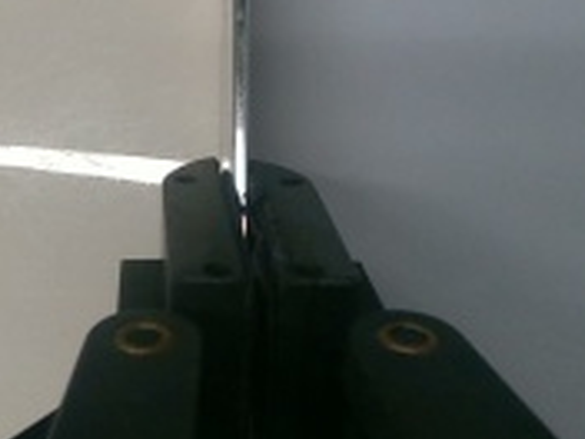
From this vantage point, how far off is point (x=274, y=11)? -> 134 mm
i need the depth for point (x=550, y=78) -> 119 mm
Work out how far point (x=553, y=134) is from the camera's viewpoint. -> 116 mm
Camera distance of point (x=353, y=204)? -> 118 mm
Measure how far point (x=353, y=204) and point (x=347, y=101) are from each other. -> 19 mm
